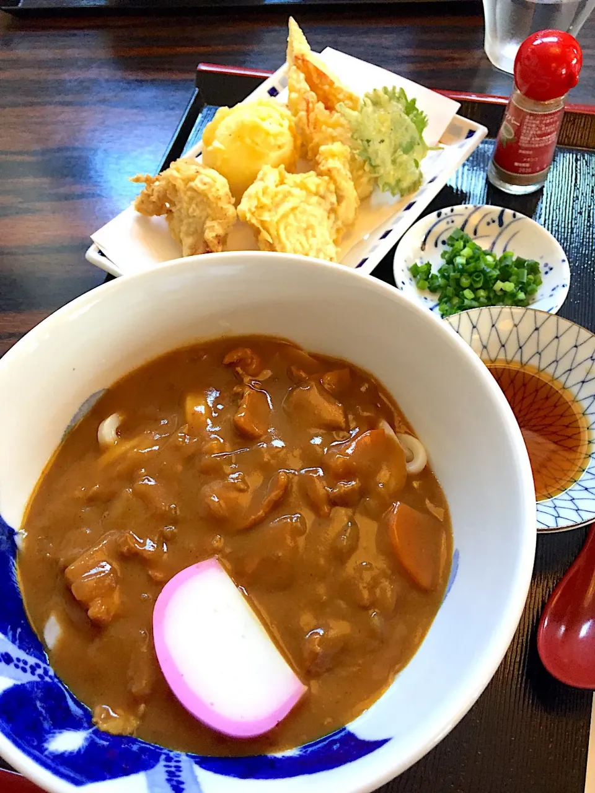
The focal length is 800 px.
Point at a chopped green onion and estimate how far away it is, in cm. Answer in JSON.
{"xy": [478, 276], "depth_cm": 37.5}
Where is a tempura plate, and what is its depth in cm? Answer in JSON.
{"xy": [394, 215], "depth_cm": 40.6}
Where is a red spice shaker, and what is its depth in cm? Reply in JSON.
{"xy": [534, 111], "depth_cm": 37.6}
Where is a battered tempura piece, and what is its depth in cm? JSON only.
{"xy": [320, 106], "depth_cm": 41.4}
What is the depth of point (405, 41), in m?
0.500
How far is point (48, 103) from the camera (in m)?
0.491
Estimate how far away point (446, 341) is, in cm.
25.0
